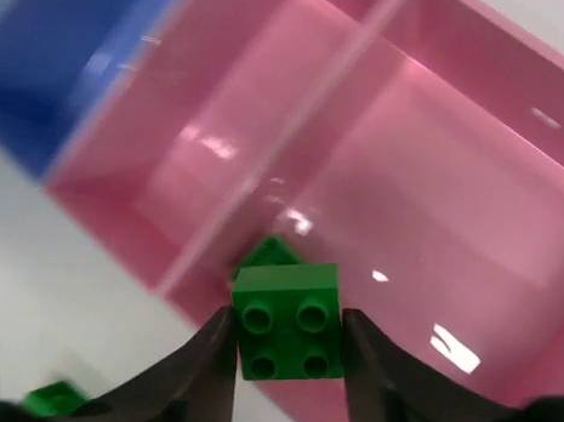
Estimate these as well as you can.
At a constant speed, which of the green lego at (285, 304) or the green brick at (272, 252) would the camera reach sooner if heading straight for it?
The green lego
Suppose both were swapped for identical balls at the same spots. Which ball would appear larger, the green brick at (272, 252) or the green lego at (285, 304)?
The green lego
